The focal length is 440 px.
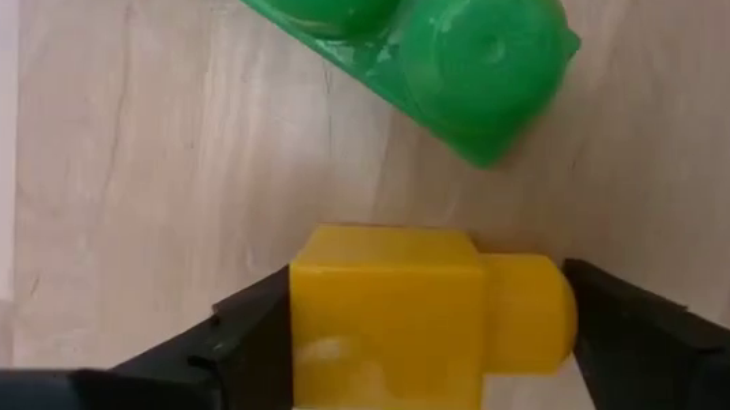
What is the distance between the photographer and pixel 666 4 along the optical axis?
9.4 cm

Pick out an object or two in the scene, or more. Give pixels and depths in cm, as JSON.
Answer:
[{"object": "small yellow block", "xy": [424, 320], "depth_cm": 8.1}, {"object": "green block", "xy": [424, 32], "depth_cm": 6.7}]

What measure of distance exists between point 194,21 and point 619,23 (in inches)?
3.82

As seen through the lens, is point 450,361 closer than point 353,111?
Yes

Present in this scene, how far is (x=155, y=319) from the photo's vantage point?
0.401ft

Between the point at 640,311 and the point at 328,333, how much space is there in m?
0.056

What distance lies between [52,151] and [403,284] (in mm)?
98

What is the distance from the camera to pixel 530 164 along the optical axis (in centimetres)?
10.3

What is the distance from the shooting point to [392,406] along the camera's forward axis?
0.086 m

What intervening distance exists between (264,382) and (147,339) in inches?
2.63

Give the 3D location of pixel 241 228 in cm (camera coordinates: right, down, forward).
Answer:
(-3.1, 0.6, 11.4)

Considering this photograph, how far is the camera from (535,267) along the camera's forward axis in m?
0.091

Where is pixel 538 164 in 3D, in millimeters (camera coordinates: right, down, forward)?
(41, -10, 103)

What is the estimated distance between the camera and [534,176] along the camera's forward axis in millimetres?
104

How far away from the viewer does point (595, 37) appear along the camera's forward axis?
0.096 meters

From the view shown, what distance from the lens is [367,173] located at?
10.8 cm

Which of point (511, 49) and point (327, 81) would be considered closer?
point (511, 49)

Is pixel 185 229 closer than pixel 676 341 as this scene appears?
No
